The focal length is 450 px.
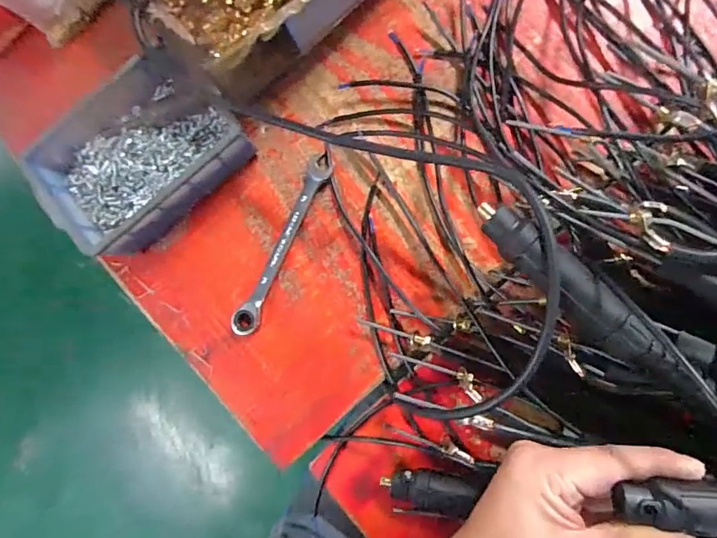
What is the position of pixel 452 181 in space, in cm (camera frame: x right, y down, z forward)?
(7.4, -6.9, 35.1)

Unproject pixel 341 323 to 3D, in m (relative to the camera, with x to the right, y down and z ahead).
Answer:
(-0.012, 0.043, 0.360)

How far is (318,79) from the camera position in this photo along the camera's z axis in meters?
0.377

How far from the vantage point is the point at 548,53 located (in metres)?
0.345

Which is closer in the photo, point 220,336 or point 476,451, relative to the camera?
point 476,451

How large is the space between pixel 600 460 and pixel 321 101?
32.1 centimetres

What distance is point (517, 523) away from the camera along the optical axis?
0.760 ft

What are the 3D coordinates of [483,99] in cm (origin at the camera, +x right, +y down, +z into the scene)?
(9.9, -13.4, 34.9)

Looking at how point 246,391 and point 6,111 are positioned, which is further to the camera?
point 6,111

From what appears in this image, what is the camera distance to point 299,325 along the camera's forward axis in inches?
14.40

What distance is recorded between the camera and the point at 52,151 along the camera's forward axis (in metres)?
0.365

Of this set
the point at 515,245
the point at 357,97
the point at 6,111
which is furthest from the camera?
the point at 6,111

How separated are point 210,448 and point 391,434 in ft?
3.282

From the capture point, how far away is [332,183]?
364mm

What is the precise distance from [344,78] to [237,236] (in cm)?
15.6

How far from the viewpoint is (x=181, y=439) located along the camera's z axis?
117.8cm

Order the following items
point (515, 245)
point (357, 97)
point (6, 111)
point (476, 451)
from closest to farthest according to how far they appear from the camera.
point (515, 245)
point (476, 451)
point (357, 97)
point (6, 111)

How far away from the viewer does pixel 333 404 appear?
0.363m

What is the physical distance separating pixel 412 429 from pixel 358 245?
0.486 feet

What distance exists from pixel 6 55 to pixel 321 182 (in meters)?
0.289

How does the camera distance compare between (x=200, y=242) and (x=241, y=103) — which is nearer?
(x=241, y=103)

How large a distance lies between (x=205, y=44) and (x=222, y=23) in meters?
0.025

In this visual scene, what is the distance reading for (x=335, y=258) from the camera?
364 mm
